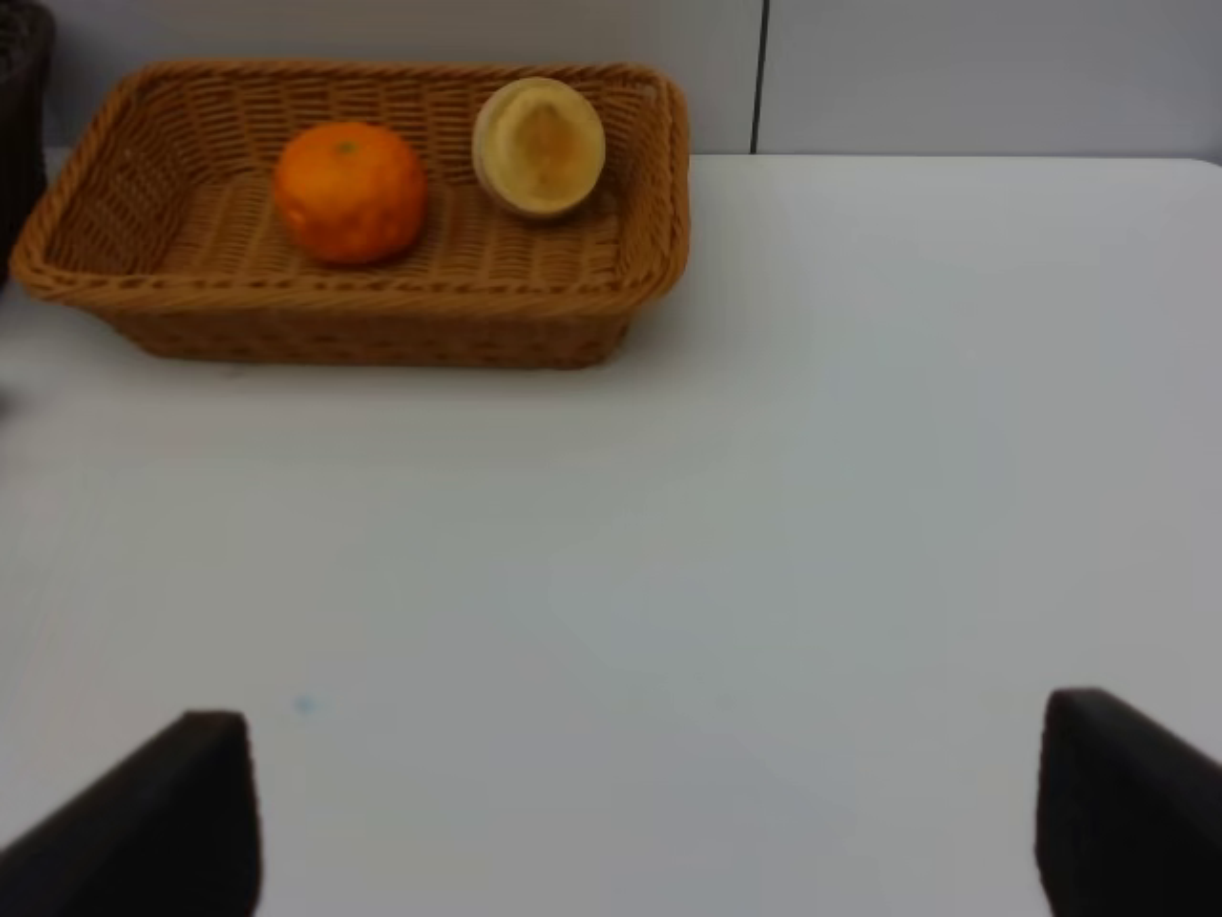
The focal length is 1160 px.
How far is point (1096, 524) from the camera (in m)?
0.525
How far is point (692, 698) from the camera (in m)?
0.456
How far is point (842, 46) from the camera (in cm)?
69.8
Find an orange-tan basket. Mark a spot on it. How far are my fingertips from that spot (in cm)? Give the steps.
Where the fingertips would meet: pixel (639, 752), depth ≈ 12.0 cm
Orange-tan basket: pixel (382, 325), depth ≈ 56.2 cm
Forward = object depth - fingertip depth = 56.2 - 12.0 = 44.2 cm
Right of the fingertips ≈ -11.5 cm
Down from the fingertips ≈ -9.6 cm
Total distance = sqrt(forward^2 + right^2 + down^2) = sqrt(44.2^2 + (-11.5)^2 + (-9.6)^2) = 46.7 cm
